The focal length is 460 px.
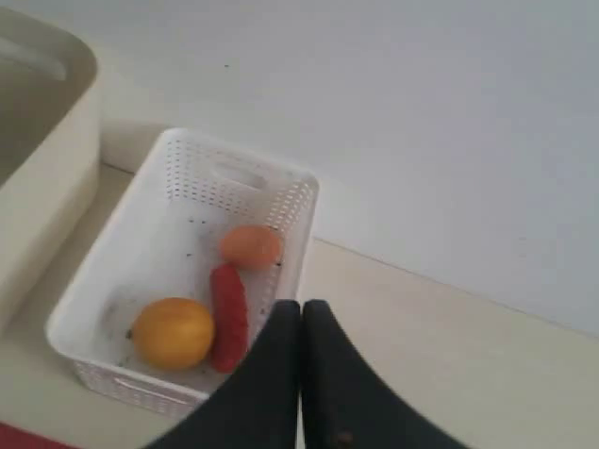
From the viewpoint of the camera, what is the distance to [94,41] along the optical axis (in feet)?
1.179

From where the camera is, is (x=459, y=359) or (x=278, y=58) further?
(x=459, y=359)

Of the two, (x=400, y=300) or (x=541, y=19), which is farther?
(x=400, y=300)

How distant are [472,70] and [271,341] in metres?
0.273

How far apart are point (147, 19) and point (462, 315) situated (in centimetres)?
39.5

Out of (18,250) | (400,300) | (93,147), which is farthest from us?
(400,300)

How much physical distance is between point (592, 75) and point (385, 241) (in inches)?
8.88

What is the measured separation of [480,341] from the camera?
0.469 meters

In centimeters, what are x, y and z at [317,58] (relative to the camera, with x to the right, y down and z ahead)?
(1.3, -11.8, 32.7)

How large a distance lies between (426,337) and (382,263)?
0.276 ft

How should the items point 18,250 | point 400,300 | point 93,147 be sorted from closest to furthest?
point 18,250, point 93,147, point 400,300

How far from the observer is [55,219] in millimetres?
364

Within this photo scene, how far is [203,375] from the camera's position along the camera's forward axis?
0.373m

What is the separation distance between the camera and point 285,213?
45.1cm

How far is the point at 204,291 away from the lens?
16.32 inches

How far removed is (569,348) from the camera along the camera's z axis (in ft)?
1.634

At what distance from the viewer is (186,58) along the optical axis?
1.155ft

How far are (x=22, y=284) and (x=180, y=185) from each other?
15.8 cm

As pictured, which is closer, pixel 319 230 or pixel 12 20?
pixel 12 20

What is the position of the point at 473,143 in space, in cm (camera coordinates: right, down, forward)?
(13.1, -6.1, 35.1)

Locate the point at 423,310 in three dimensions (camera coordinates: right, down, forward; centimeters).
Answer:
(12.3, 8.6, 47.1)

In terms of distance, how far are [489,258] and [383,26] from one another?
0.254m

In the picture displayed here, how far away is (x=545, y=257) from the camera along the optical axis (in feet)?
1.407
